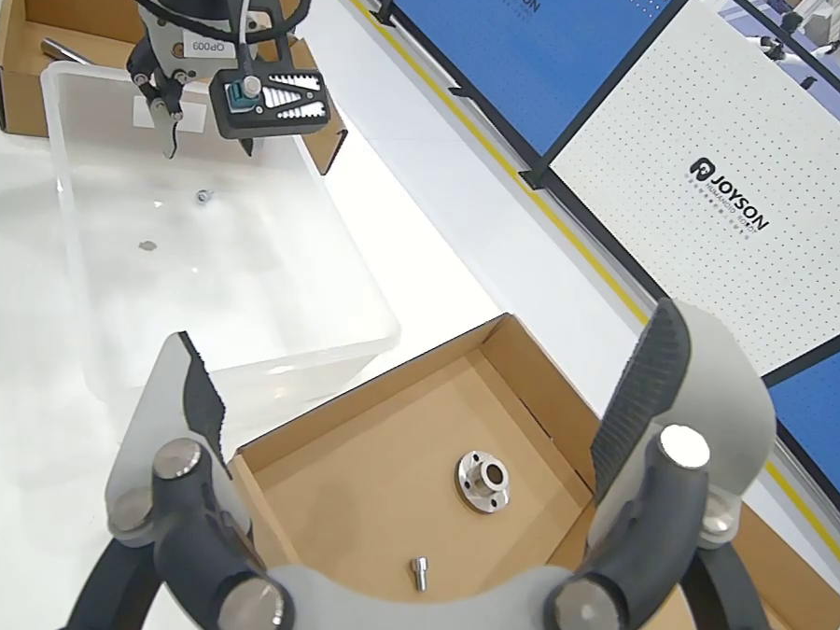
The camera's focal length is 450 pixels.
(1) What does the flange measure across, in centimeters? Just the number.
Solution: 4.5
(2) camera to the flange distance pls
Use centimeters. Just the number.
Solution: 37.2
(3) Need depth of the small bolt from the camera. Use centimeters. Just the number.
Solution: 31.3
